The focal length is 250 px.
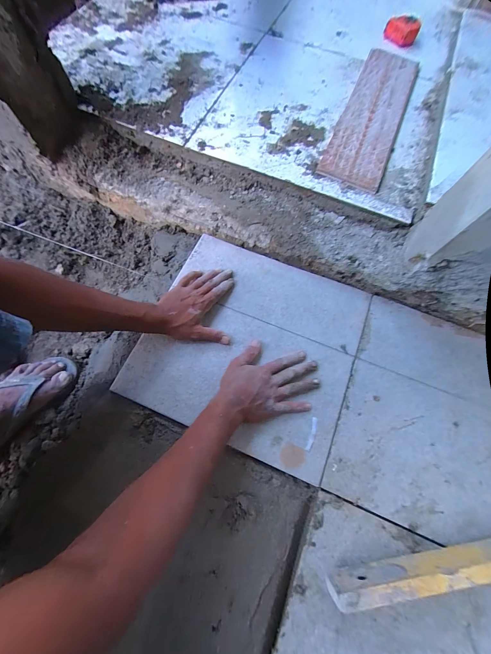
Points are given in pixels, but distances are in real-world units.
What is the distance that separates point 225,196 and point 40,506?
2.238 ft

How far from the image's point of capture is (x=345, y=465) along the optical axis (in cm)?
42.6

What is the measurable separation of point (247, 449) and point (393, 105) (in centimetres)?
87.1

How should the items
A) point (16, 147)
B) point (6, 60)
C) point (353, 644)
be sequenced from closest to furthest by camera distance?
point (353, 644), point (6, 60), point (16, 147)

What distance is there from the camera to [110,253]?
0.62 metres

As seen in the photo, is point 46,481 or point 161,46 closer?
point 46,481

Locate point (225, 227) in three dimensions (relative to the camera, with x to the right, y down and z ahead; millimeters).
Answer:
(-44, -221, 555)

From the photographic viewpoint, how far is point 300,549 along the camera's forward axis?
38.5 cm

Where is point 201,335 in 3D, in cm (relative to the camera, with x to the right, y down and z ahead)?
(-8.3, 1.5, 46.9)

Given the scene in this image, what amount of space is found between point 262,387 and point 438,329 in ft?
1.31

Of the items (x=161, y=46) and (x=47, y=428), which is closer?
(x=47, y=428)

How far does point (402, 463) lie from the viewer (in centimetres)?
43.1

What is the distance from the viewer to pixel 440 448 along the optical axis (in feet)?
1.45

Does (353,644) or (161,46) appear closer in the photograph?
(353,644)

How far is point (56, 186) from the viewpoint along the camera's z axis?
24.45 inches

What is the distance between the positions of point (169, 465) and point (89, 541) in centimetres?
9.3

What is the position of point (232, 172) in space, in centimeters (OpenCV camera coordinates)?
(-2.8, -34.5, 56.0)

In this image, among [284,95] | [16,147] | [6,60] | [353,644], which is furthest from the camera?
[284,95]

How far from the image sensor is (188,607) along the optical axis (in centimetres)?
36.5

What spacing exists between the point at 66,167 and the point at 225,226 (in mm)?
390

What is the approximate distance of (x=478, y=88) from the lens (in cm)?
63.3

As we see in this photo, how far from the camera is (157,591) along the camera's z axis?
36.7 cm

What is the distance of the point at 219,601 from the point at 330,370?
0.40 meters
